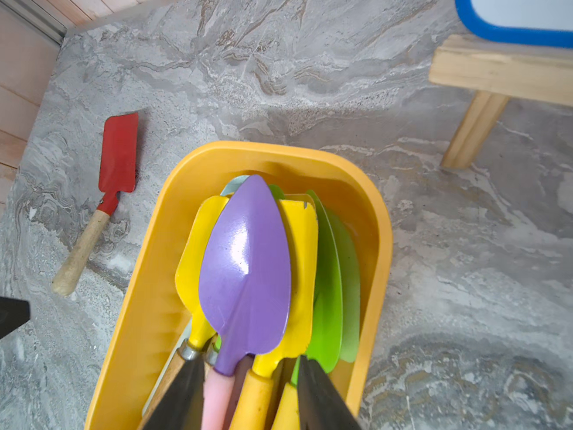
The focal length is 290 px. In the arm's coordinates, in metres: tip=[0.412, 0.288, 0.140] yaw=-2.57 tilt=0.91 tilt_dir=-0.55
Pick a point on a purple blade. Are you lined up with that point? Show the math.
Purple blade: at (245, 268)
Going straight down, the gripper lands at: (324, 351)
Offset right in the image ~ -0.042 m
Offset up in the image ~ 0.042 m
Image right, in the arm's axes = (cos(yaw), sin(yaw)) = (cos(-2.57), sin(-2.57)) = (-0.841, -0.541)
Image up, in the arm's axes = (-sin(yaw), cos(yaw)) = (0.541, -0.841)
Move = offset right * image right + offset up * image up = -0.042 * (-0.841, -0.541) + 0.042 * (0.541, -0.841) = (0.058, -0.013) m
Goal = tip + move = (0.412, 0.288) + (0.058, -0.013) = (0.470, 0.275) m
Length of the move = sqrt(0.058**2 + (-0.013)**2) = 0.059 m
Lined up (within 0.02 m)? 0.059 >= 0.02, so no
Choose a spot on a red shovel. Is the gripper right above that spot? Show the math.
Red shovel: at (117, 175)
Going straight down, the gripper lands at: (324, 351)
Offset right in the image ~ -0.247 m
Offset up in the image ~ 0.163 m
Image right, in the arm's axes = (cos(yaw), sin(yaw)) = (cos(-2.57), sin(-2.57)) = (-0.841, -0.541)
Image up, in the arm's axes = (-sin(yaw), cos(yaw)) = (0.541, -0.841)
Move = offset right * image right + offset up * image up = -0.247 * (-0.841, -0.541) + 0.163 * (0.541, -0.841) = (0.296, -0.003) m
Goal = tip + move = (0.412, 0.288) + (0.296, -0.003) = (0.708, 0.285) m
Length of the move = sqrt(0.296**2 + (-0.003)**2) = 0.296 m
Lined up (within 0.02 m)? 0.296 >= 0.02, so no
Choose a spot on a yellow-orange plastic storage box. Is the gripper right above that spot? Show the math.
Yellow-orange plastic storage box: at (155, 315)
Going straight down, the gripper lands at: (324, 351)
Offset right in the image ~ -0.137 m
Offset up in the image ~ 0.016 m
Image right, in the arm's axes = (cos(yaw), sin(yaw)) = (cos(-2.57), sin(-2.57)) = (-0.841, -0.541)
Image up, in the arm's axes = (-sin(yaw), cos(yaw)) = (0.541, -0.841)
Move = offset right * image right + offset up * image up = -0.137 * (-0.841, -0.541) + 0.016 * (0.541, -0.841) = (0.124, 0.061) m
Goal = tip + move = (0.412, 0.288) + (0.124, 0.061) = (0.536, 0.349) m
Length of the move = sqrt(0.124**2 + 0.061**2) = 0.138 m
Lined up (within 0.02 m)? 0.138 >= 0.02, so no
